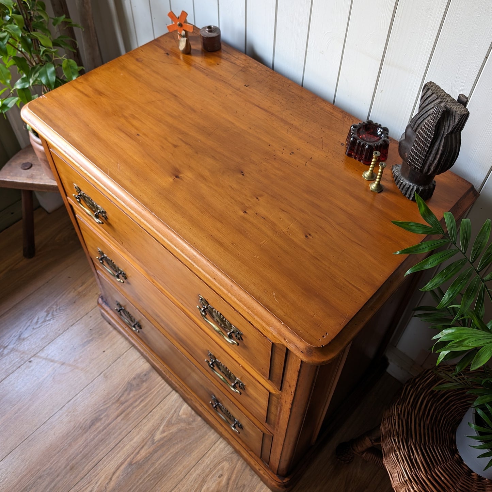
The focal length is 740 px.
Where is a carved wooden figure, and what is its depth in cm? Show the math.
Pixel: (430, 141)
Opposite edges: (408, 197), (447, 94)
Span in pixels = √((447 - 408)² + (197 - 94)²) = 110 px
Actual span ≈ 20.5 cm
Depth = focal length · actual span / span in pixels = 740 · 20.5 / 110 = 137.9 cm
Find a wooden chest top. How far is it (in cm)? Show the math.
Pixel: (243, 186)
Opposite edges: (78, 79), (395, 285)
Span in pixels = √((395 - 78)² + (285 - 79)²) = 378 px
Actual span ≈ 76.6 cm
Depth = focal length · actual span / span in pixels = 740 · 76.6 / 378 = 150.0 cm
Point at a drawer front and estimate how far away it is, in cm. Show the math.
Pixel: (176, 278)
Opposite edges: (52, 154), (281, 375)
Span in pixels = √((281 - 52)² + (375 - 154)²) = 318 px
Actual span ≈ 66.4 cm
Depth = focal length · actual span / span in pixels = 740 · 66.4 / 318 = 154.5 cm
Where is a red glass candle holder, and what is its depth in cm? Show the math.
Pixel: (367, 142)
Opposite edges: (345, 150), (387, 134)
Span in pixels = √((387 - 345)² + (150 - 134)²) = 45 px
Actual span ≈ 9.2 cm
Depth = focal length · actual span / span in pixels = 740 · 9.2 / 45 = 151.3 cm
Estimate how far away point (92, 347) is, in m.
2.23
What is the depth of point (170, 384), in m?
2.14
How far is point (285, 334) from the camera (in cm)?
129.7
